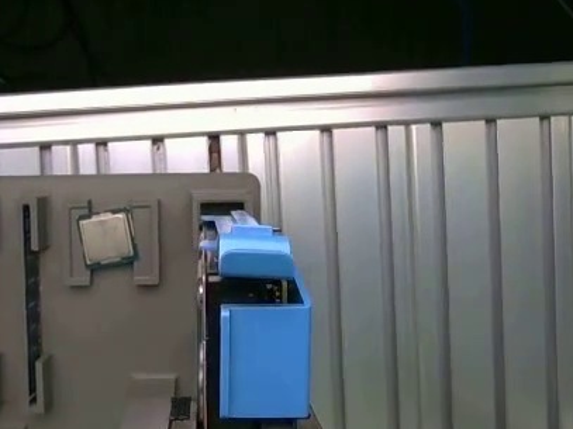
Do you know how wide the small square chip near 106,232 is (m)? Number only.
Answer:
0.034
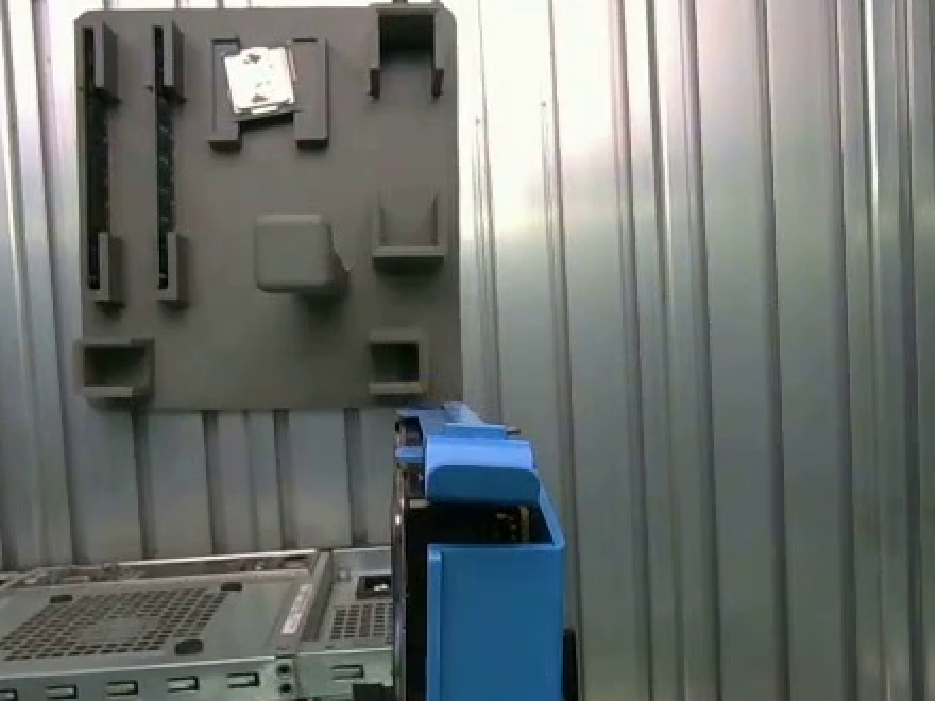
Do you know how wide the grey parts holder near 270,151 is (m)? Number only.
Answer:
0.200
